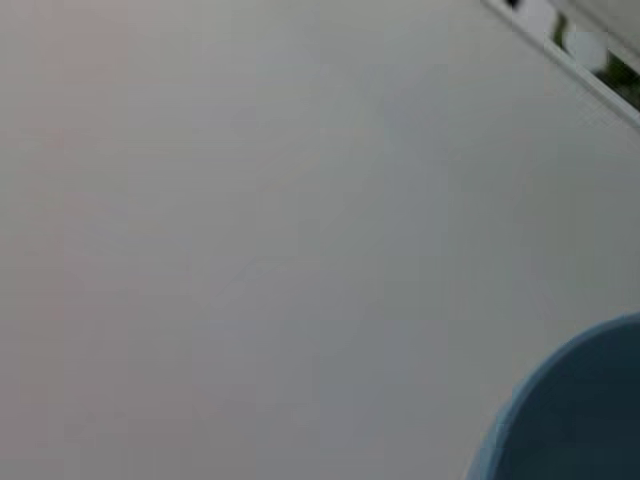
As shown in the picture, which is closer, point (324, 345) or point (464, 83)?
point (324, 345)

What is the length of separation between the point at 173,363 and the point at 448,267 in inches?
8.98

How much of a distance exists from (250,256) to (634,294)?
1.126ft

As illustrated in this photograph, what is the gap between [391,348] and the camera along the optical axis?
43.6 cm

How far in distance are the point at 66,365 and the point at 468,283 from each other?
0.301 m

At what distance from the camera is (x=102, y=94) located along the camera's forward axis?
0.457 m

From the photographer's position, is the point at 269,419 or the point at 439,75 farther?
the point at 439,75

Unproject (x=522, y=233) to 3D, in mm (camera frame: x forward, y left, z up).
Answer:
(528, -180, 8)

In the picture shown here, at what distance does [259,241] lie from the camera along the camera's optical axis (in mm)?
447

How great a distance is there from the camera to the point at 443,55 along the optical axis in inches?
23.69

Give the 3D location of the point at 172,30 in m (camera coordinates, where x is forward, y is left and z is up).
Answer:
(0.498, 0.114, 0.172)

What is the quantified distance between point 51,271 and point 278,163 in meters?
0.182

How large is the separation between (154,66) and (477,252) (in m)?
0.299

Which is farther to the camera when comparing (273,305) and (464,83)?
(464,83)

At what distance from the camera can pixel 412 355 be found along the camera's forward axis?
439 millimetres

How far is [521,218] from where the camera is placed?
53.5 cm

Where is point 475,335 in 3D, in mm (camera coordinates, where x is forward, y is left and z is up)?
(472, -125, -72)

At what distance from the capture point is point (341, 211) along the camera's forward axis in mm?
476

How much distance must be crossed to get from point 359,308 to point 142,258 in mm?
159

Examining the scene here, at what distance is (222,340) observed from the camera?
41.1 cm

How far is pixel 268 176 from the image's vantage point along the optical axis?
0.470 metres
